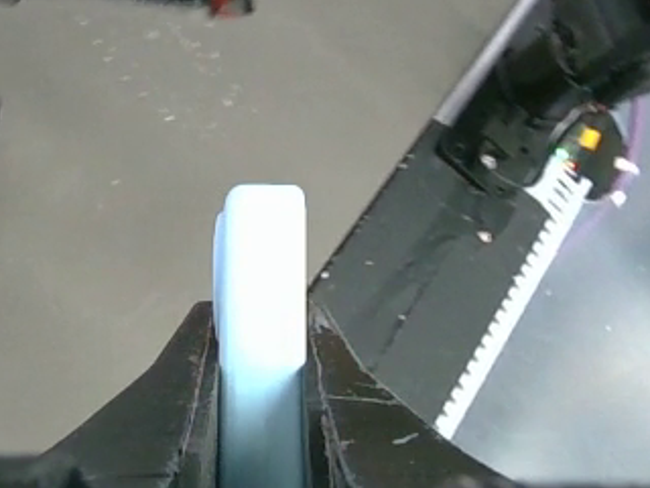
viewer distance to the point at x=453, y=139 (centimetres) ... 57
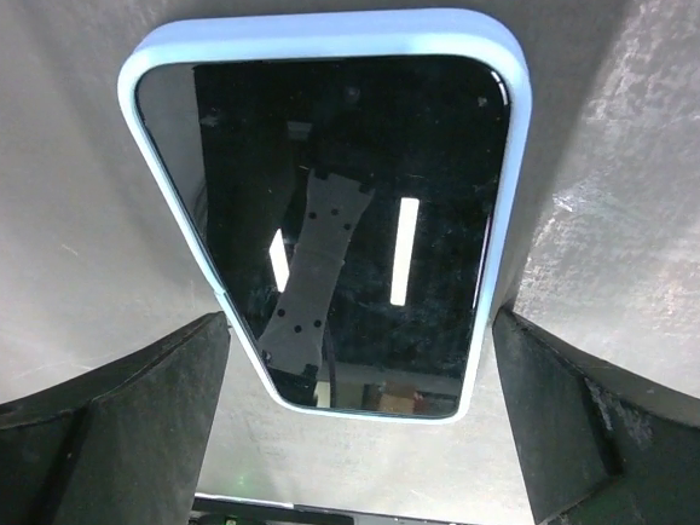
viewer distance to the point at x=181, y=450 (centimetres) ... 11
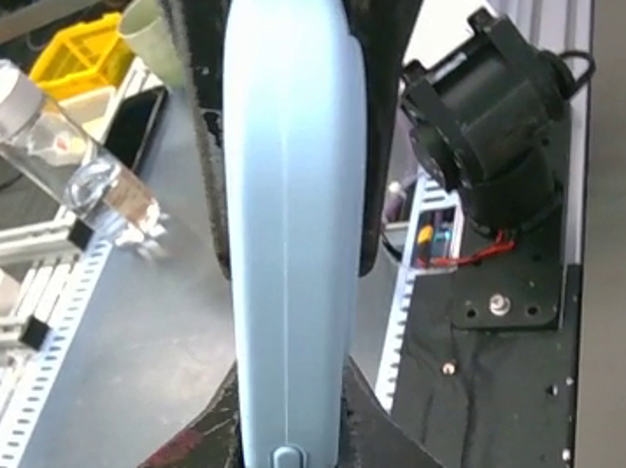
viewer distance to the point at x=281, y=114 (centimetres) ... 7
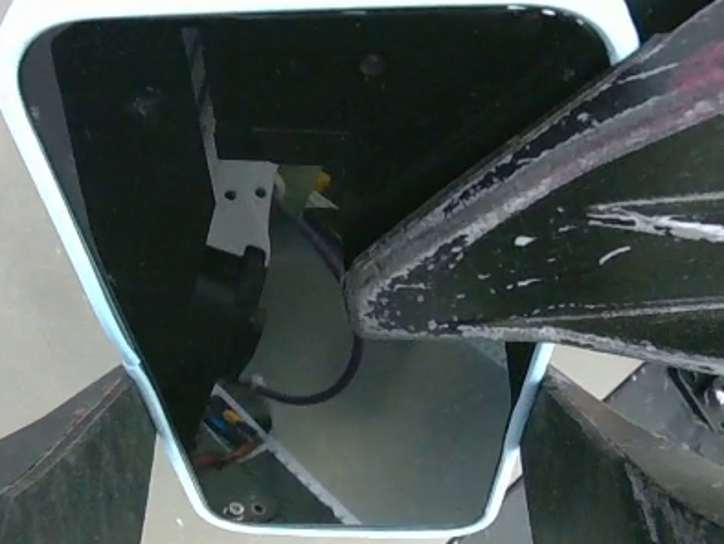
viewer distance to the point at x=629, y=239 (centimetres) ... 8
